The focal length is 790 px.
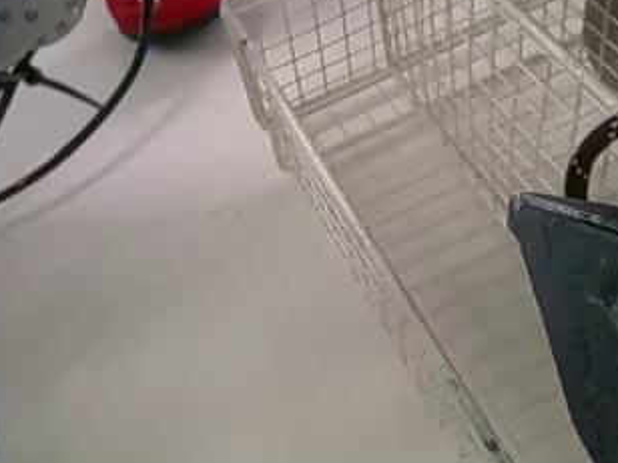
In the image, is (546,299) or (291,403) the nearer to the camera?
(546,299)

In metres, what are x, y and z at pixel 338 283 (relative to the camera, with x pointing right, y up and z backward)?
(0.012, -0.022, -0.349)

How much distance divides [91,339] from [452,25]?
0.215 metres

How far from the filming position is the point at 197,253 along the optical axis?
1.214ft

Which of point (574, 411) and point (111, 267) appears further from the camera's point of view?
point (111, 267)

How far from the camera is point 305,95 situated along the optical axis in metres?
0.410

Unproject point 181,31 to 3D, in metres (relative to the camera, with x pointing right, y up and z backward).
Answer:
(-0.075, 0.118, -0.449)

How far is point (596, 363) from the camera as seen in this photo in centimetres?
8.6

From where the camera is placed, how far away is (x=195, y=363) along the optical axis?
34.1cm

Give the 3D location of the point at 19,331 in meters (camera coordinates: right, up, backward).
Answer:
(-0.139, -0.048, -0.362)

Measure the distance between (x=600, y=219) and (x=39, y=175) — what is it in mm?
364

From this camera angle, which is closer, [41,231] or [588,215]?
[588,215]

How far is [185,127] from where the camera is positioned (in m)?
0.413

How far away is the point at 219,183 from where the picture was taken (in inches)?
15.36

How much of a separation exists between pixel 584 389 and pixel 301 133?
193 mm

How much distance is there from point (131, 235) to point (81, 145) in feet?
0.227

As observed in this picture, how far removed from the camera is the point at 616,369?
8.2 cm

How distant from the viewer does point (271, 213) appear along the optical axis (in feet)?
1.234

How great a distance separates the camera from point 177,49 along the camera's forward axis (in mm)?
443

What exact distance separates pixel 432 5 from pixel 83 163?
198 mm

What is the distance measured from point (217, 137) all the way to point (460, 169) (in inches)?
4.86
